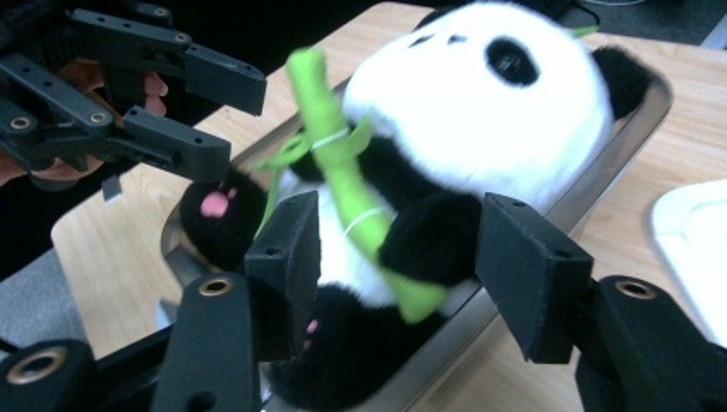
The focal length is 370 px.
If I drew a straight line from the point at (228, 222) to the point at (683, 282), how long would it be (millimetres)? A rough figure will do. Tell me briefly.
They're about 276 millimeters apart.
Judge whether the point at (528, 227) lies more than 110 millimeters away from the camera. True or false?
False.
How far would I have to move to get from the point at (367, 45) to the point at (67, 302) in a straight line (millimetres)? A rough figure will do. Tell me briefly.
roughly 1361 millimeters
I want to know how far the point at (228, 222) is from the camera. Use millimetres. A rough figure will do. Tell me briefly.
Around 184 millimeters.
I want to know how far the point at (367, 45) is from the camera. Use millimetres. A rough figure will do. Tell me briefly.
About 553 millimeters from the camera.
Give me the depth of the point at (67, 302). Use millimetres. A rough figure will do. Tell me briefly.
Looks like 1261 millimeters.
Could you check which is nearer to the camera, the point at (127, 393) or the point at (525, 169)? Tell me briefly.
It looks like the point at (127, 393) is nearer.
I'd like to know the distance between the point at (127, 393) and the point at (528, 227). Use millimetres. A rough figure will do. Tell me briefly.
Approximately 82 millimeters.
